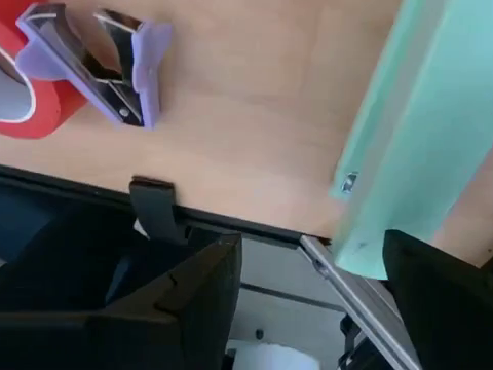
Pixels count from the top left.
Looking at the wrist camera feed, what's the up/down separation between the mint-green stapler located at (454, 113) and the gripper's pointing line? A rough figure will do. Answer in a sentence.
In the wrist view, the vertical jog that puts the tool tip in line with the mint-green stapler located at (454, 113) is 44 mm up.

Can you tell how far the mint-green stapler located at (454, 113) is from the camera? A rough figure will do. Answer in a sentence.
The depth of the mint-green stapler located at (454, 113) is 84 mm.

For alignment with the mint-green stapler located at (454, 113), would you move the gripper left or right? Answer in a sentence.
The lateral correction needed for the mint-green stapler located at (454, 113) is to the right.

